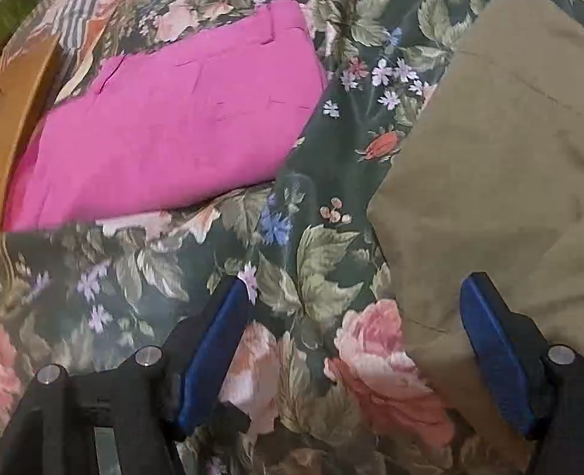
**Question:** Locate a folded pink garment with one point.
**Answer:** 170,122

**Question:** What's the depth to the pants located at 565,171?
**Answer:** approximately 4.6in

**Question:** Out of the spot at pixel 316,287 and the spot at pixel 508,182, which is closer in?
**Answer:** the spot at pixel 508,182

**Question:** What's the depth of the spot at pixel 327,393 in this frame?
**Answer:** approximately 5.2in

